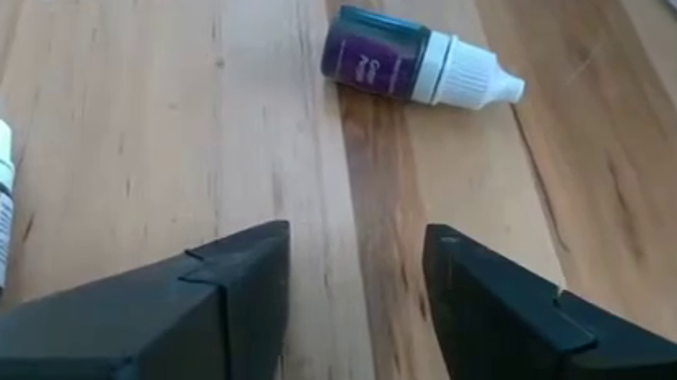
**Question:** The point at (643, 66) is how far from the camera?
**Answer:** 15.1 centimeters

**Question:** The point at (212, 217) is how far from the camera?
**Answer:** 12.3 centimeters

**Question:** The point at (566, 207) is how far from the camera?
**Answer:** 13.0 centimeters

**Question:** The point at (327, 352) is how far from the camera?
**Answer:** 11.2 centimeters

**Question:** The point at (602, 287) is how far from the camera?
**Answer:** 12.1 centimeters

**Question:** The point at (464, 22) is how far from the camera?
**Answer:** 15.5 centimeters

